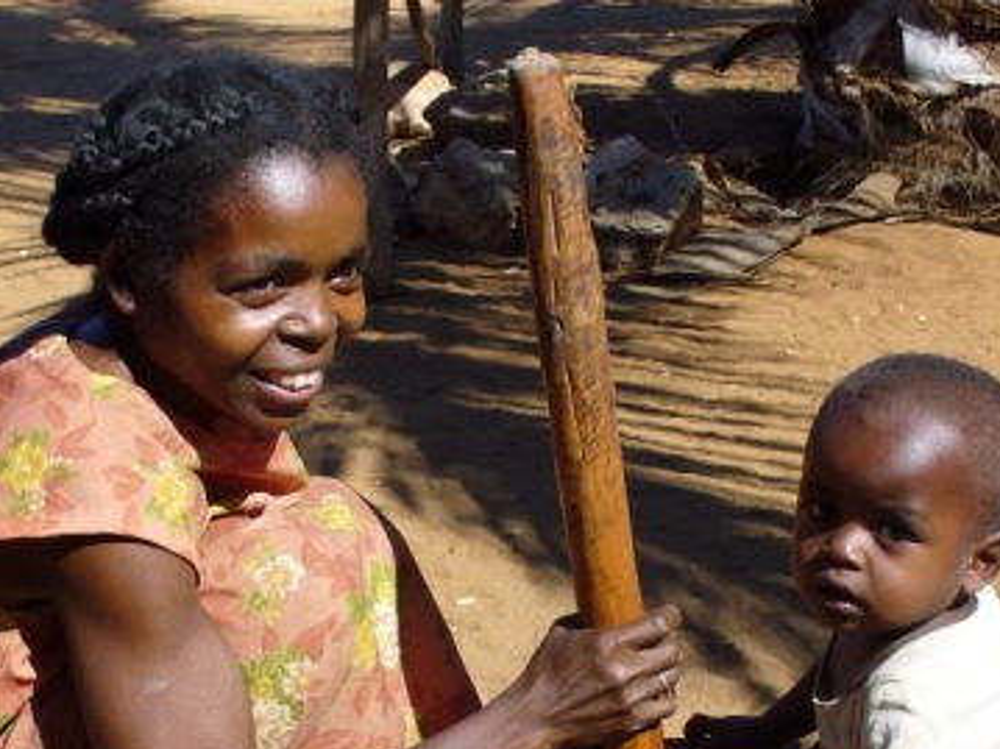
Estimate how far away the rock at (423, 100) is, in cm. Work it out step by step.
Edge pixels: (420, 70), (420, 138)
Physical size ~ 28.5 cm
Size in pixels = 138 - 70 = 68 px
Focal length ~ 1990 px
Depth = focal length * physical size / size in pixels = 1990 * 28.5 / 68 = 834.0 cm
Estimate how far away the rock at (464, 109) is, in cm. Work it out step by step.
Edge pixels: (424, 113), (513, 113)
Physical size ~ 34.3 cm
Size in pixels = 513 - 424 = 89 px
Depth = focal length * physical size / size in pixels = 1990 * 34.3 / 89 = 766.9 cm
